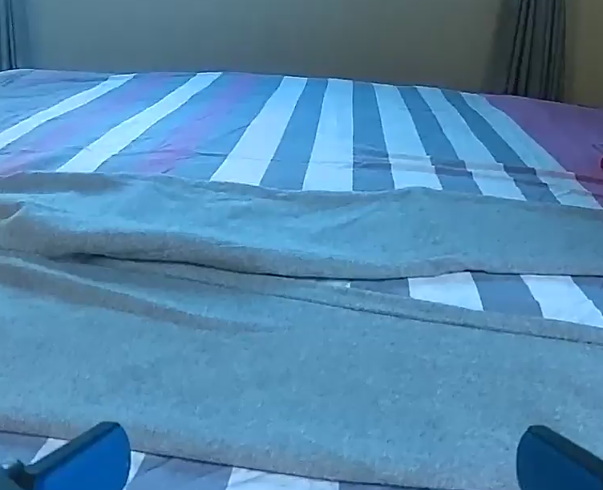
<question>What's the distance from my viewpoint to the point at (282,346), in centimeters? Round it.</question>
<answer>around 39 cm</answer>
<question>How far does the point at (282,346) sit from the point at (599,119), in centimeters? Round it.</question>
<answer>around 113 cm</answer>
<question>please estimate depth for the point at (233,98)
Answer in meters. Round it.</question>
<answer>around 1.10 m</answer>
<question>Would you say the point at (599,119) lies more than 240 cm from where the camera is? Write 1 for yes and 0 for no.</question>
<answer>0</answer>
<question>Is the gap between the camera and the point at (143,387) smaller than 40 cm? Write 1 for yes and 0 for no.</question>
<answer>1</answer>
